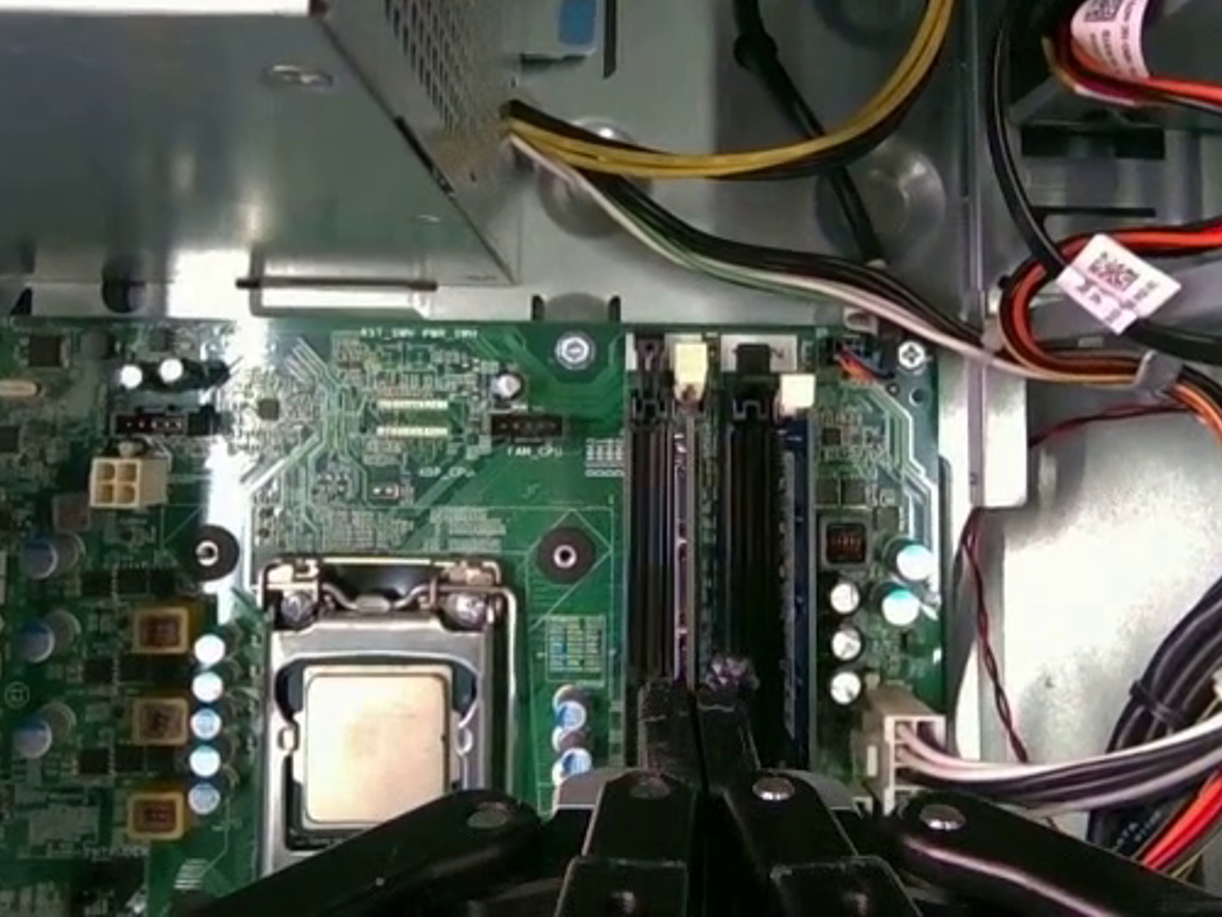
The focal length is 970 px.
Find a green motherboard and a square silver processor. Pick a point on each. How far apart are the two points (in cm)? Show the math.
Green motherboard: pixel (160, 551), depth ≈ 20.3 cm
Square silver processor: pixel (372, 759), depth ≈ 19.6 cm
Gap across the image ≈ 6.2 cm
Depth gap = 20.3 - 19.6 = 0.7 cm
Distance = √(gap across the image² + depth gap²) = √(6.2² + 0.7²) = 6.2 cm
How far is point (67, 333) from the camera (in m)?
0.205
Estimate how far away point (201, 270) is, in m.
0.195
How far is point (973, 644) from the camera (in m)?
0.217
